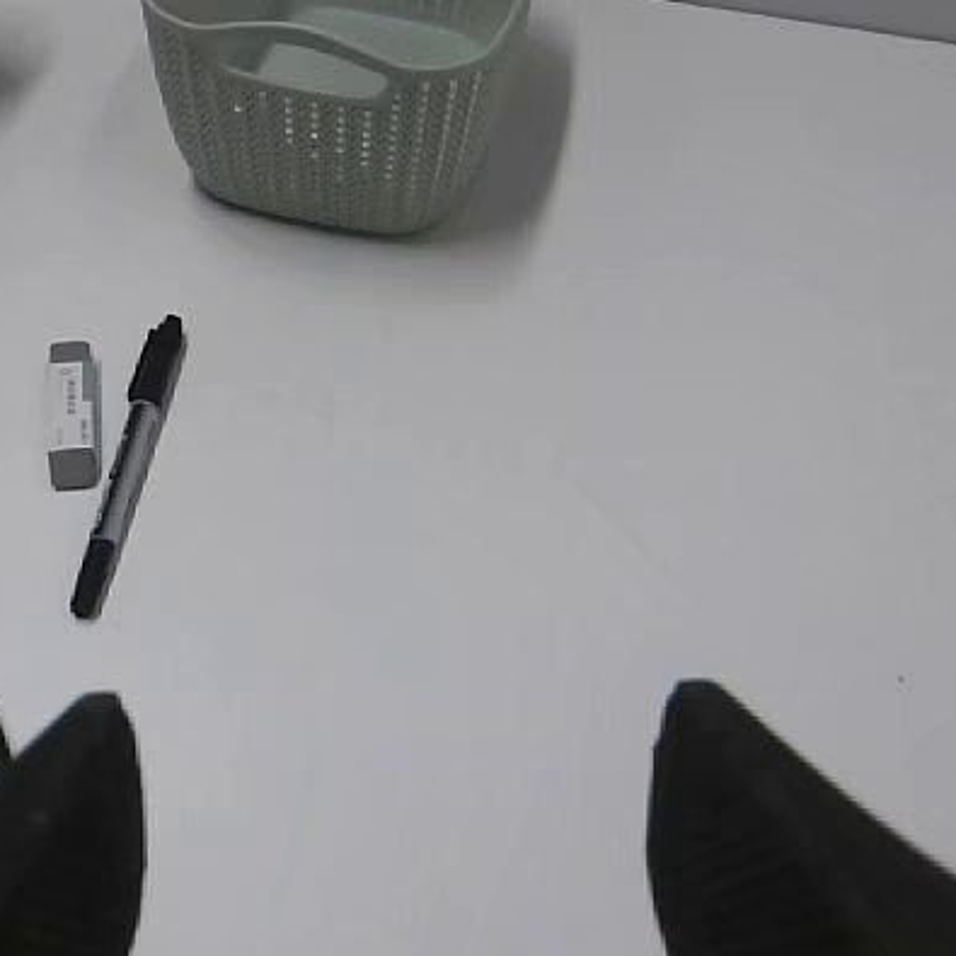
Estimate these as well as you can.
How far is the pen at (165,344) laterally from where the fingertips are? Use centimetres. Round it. left 9cm
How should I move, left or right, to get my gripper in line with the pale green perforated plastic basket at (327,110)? left
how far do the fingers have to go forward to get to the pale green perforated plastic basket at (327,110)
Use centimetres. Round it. 38cm
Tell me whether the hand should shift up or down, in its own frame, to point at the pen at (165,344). down
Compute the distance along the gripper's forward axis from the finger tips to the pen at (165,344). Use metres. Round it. 0.35m
